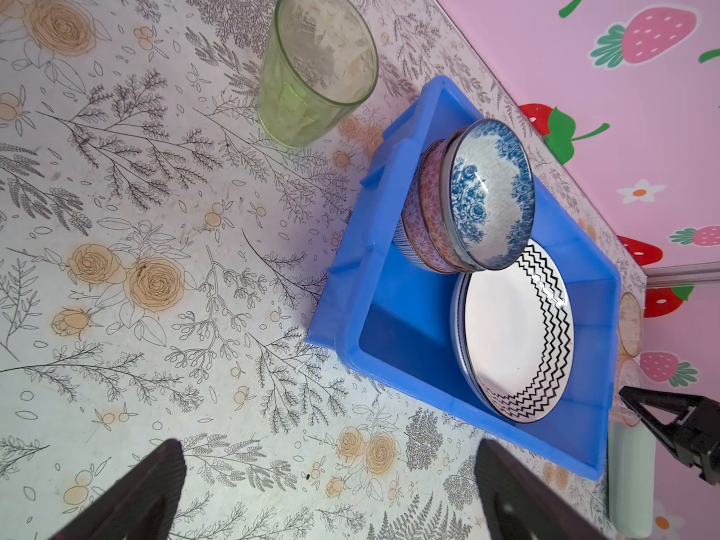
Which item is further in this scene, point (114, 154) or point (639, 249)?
point (639, 249)

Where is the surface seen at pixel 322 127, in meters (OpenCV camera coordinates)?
(-0.032, -0.108, 0.251)

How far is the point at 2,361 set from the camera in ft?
0.545

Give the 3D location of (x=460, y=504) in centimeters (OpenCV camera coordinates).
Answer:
(11.9, 26.4, 36.5)

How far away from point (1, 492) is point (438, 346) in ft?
1.240

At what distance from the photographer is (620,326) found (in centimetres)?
66.3

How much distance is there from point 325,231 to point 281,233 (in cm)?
4.6

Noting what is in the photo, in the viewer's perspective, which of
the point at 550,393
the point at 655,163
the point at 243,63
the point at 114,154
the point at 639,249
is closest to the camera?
the point at 114,154

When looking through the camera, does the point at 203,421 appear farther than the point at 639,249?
No

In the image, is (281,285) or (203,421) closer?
(203,421)

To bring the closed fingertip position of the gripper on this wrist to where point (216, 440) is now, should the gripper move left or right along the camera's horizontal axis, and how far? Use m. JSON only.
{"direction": "left", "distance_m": 0.106}

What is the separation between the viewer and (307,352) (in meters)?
0.280

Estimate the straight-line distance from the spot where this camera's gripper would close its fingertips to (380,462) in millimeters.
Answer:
257

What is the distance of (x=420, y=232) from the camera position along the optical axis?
26.4 centimetres

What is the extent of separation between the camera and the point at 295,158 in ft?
0.976

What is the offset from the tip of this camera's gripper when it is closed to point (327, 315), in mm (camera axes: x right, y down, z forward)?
(-19, -19, 159)

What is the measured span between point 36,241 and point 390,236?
24.0 cm

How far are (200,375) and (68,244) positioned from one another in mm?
127

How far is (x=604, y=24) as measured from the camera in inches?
17.63

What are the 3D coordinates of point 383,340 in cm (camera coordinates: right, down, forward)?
(2.3, 7.1, 32.3)

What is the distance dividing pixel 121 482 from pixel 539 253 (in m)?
0.458

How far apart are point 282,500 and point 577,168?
2.344 ft

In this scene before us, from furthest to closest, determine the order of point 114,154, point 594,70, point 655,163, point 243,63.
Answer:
1. point 655,163
2. point 594,70
3. point 243,63
4. point 114,154

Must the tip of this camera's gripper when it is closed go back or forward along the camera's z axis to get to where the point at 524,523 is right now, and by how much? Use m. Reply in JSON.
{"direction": "back", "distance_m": 0.018}

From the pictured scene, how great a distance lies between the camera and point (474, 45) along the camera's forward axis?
0.510 m

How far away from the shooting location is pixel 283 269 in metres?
0.276

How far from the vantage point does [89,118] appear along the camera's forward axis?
0.208 m
